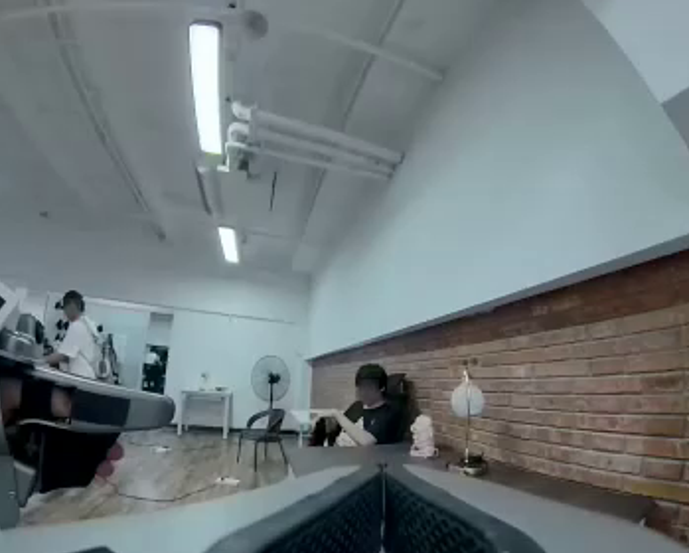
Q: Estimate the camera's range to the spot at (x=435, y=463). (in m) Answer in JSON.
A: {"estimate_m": 1.02}
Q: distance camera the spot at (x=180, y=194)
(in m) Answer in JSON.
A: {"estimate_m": 3.82}
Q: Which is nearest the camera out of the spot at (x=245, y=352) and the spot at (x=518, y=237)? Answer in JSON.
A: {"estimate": "spot at (x=518, y=237)"}
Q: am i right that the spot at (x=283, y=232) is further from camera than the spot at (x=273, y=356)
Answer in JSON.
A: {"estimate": false}
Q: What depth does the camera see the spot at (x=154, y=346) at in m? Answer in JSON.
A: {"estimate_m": 4.76}
